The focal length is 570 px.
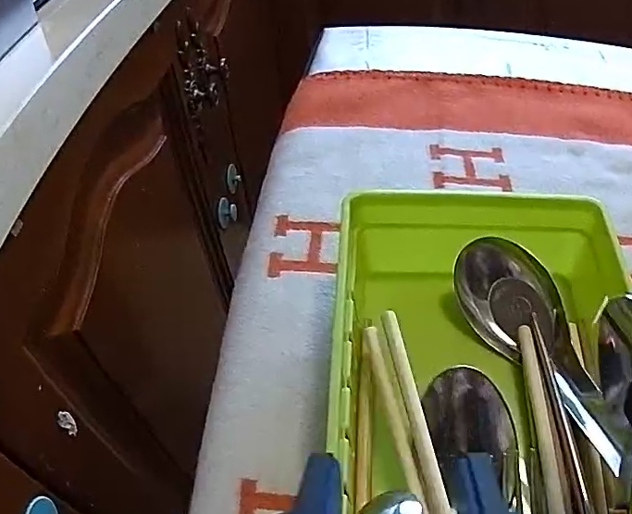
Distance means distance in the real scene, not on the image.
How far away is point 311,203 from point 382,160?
5.6 centimetres

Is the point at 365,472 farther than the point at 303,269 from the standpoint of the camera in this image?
No

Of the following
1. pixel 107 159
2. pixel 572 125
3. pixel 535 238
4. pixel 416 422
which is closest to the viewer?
pixel 416 422

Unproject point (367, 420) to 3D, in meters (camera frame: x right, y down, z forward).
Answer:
(0.020, 0.064, 0.215)

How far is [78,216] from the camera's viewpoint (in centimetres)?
34.8

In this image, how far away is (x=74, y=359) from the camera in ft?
1.113

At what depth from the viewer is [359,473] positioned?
0.660ft

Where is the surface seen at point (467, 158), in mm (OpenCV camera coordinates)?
(91, -61, 337)

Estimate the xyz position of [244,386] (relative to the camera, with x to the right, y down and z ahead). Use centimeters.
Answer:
(-3.2, 5.5, 24.2)

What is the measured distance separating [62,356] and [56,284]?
44 mm

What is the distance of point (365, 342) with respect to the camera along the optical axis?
22.2cm

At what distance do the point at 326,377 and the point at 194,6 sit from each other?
445 millimetres

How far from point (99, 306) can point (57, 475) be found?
0.123m

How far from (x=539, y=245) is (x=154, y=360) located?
0.334m

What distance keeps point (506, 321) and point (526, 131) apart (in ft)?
0.573

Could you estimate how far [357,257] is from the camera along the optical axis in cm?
25.6

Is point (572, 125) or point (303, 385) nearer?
point (303, 385)

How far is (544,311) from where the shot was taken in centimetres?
22.7

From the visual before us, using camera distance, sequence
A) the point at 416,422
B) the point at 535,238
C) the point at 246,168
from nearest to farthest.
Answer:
the point at 416,422, the point at 535,238, the point at 246,168

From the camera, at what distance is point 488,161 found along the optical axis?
33.4 centimetres

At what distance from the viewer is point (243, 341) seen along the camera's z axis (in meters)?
0.259

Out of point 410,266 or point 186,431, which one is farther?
point 186,431

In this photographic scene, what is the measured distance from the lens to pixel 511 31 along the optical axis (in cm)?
87.3
